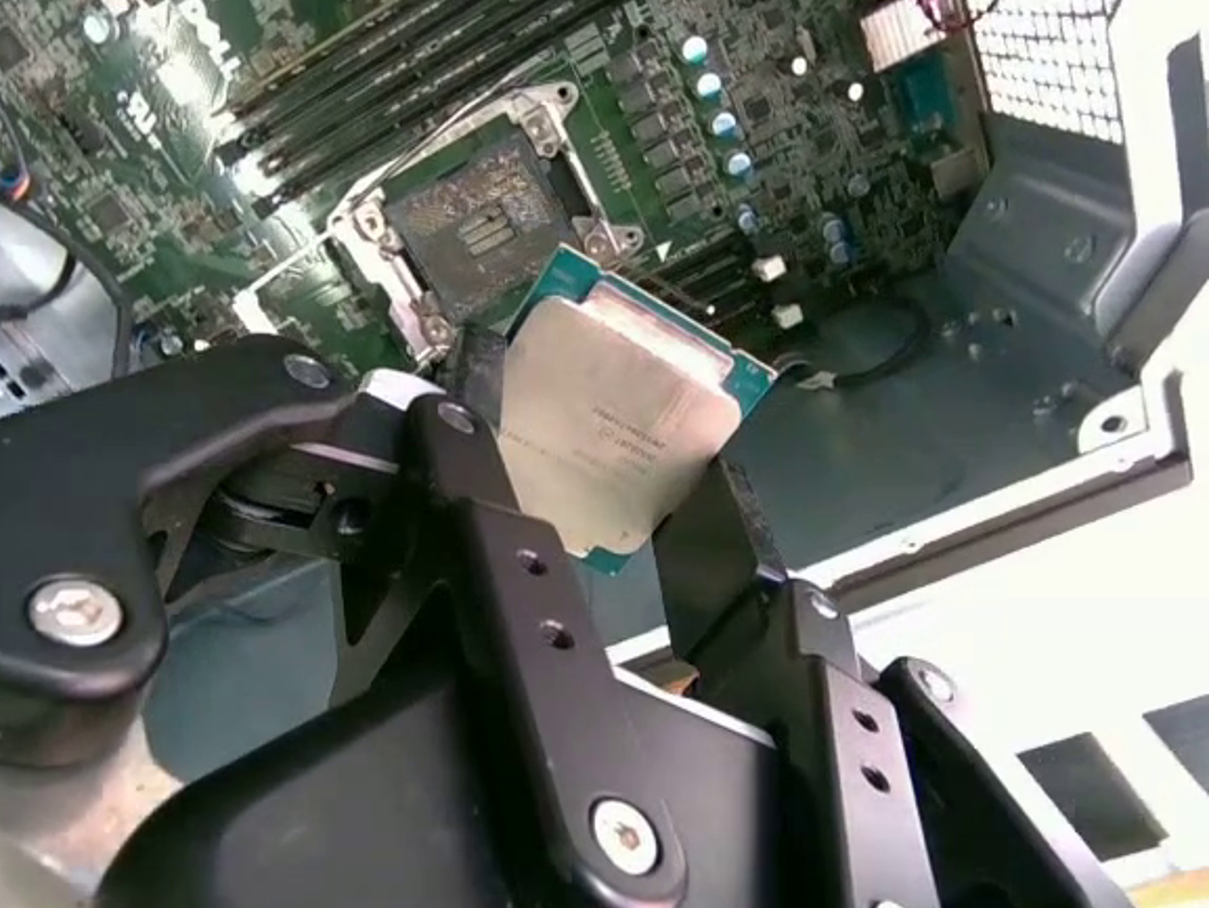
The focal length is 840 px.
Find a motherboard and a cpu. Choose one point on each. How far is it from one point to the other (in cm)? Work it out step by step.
Motherboard: pixel (749, 120), depth ≈ 29.0 cm
Cpu: pixel (627, 414), depth ≈ 14.4 cm
Gap across the image ≈ 13.1 cm
Depth gap = 29.0 - 14.4 = 14.6 cm
Straight-line distance = √(gap across the image² + depth gap²) = √(13.1² + 14.6²) = 19.6 cm
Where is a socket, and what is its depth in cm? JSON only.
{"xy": [478, 214], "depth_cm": 30.6}
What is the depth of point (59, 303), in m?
0.339
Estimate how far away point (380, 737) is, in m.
0.069
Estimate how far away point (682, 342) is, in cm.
14.0
